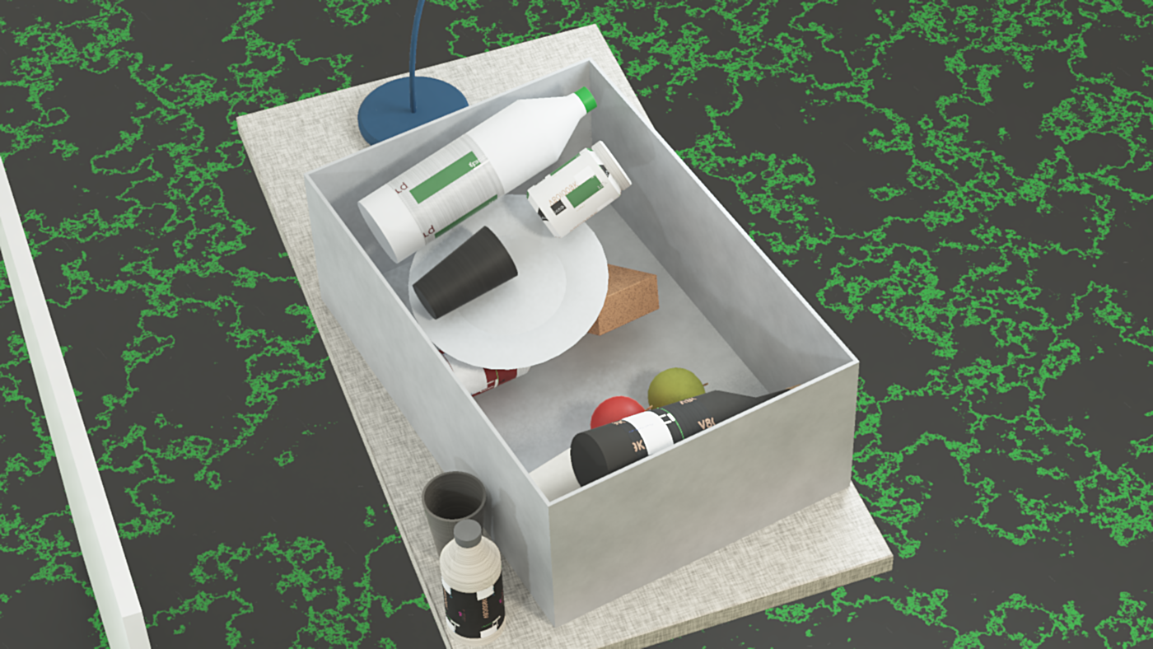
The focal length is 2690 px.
The jar at (578, 189) is at a depth of 321 centimetres.
Measured point to point, the jar at (578, 189) and the plate at (525, 302) are 15 centimetres apart.
In camera coordinates, the plate at (525, 302) has a depth of 324 centimetres.
The range from the camera to the bottle at (473, 586) is 295 centimetres.
In camera coordinates, the point at (651, 399) has a depth of 321 centimetres.
Of the point at (637, 362) and the point at (651, 107), the one nearer the lens is the point at (637, 362).
distance from the bottle at (473, 586) to the point at (651, 399) is roughly 38 centimetres
From the point at (505, 543) to the point at (730, 365) it is 40 centimetres.
